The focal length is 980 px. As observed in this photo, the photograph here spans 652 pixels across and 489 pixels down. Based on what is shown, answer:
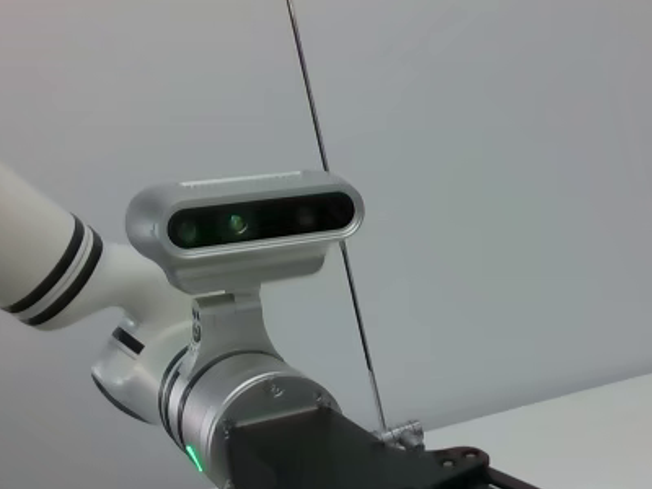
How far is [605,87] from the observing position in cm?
85.8

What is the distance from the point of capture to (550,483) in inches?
26.13

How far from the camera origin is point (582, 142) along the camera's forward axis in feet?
2.83

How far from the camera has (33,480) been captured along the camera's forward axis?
2.763 ft

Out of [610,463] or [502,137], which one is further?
[502,137]

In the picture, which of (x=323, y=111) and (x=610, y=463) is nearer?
(x=610, y=463)

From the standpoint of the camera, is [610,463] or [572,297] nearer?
[610,463]

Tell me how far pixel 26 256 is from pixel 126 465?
1.307 feet

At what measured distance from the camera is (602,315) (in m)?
0.88

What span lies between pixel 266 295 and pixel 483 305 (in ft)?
0.63

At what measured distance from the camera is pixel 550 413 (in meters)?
0.82

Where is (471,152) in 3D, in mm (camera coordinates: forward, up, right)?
(856, 80, 127)

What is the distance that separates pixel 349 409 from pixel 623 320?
260 millimetres

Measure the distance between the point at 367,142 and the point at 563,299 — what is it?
0.736 feet

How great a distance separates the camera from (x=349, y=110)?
846mm

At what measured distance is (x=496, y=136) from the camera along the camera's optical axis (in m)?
0.86

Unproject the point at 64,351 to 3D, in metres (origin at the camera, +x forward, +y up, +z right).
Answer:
(0.840, -0.089, -0.217)

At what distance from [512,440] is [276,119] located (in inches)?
13.04

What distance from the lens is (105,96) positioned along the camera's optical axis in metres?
0.83

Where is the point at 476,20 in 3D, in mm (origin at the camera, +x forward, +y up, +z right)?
(846, 192, 129)

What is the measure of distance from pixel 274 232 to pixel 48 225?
0.15 m
